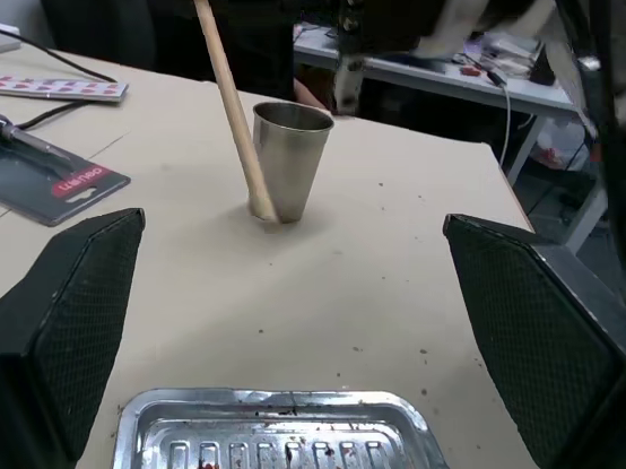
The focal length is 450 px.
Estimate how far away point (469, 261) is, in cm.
9.2
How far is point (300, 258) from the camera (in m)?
0.33
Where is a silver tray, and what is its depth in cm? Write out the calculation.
Location: (208, 428)
Opposite edges: (119, 428), (428, 428)
Size in the image = 428 - 119 = 309 px
Actual size ≈ 14.4 cm
Depth = focal length × actual size / size in the image = 450 × 14.4 / 309 = 21.0 cm
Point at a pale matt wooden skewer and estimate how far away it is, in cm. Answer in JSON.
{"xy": [215, 53], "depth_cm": 16.3}
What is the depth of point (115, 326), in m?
0.08
